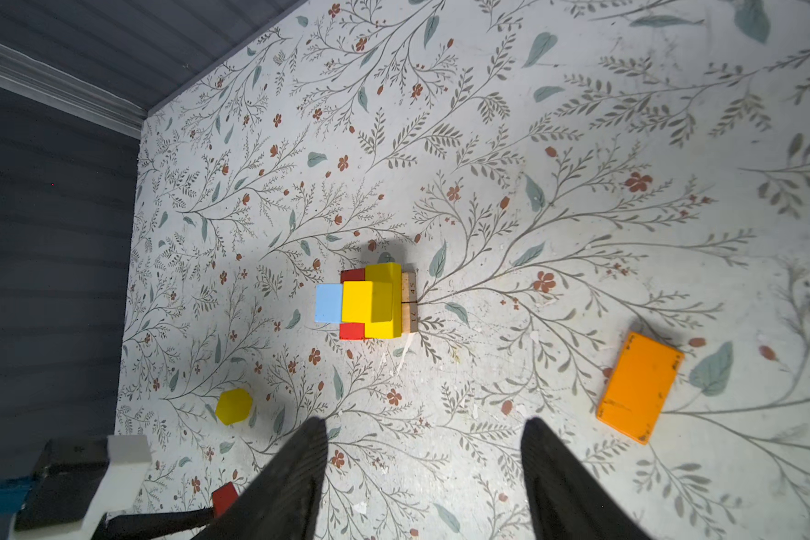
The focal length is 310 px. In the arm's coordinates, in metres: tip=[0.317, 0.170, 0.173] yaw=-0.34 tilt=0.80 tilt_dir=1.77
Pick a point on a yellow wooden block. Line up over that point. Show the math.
Yellow wooden block: pixel (365, 296)
Where the gripper would land: (521, 367)
Offset right in the image ≈ -0.102 m
Offset up in the image ≈ 0.052 m
Image right, in the arm's axes = (cos(yaw), sin(yaw)) = (cos(-0.34), sin(-0.34)) = (0.943, -0.333)
Image up, in the arm's axes = (-sin(yaw), cos(yaw)) = (0.333, 0.943)
Move = offset right × image right + offset up × image up = -0.102 × (0.943, -0.333) + 0.052 × (0.333, 0.943) = (-0.079, 0.083) m
Goal = tip + move = (0.317, 0.170) + (-0.079, 0.083) = (0.238, 0.253) m
Distance to move = √((-0.079)² + 0.083²) = 0.115 m
Already lined up (within 0.02 m)? 0.115 ≥ 0.02, so no
